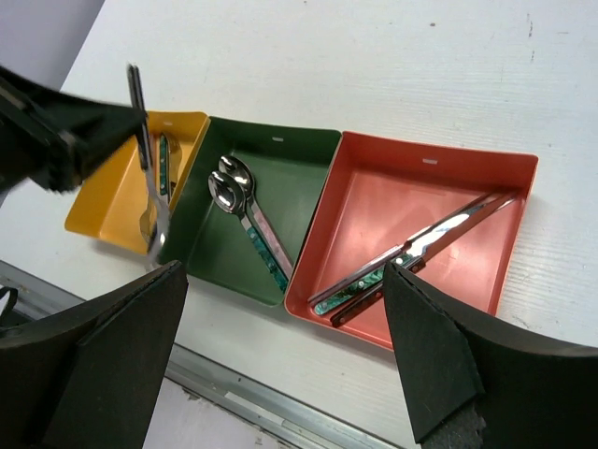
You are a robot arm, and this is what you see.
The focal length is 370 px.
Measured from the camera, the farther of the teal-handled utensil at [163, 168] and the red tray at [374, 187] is the teal-handled utensil.
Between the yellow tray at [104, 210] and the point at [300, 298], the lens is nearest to the point at [300, 298].
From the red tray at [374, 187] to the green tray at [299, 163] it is 11 centimeters.
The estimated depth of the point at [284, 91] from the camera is 52 centimeters.
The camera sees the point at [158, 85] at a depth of 63 centimeters.
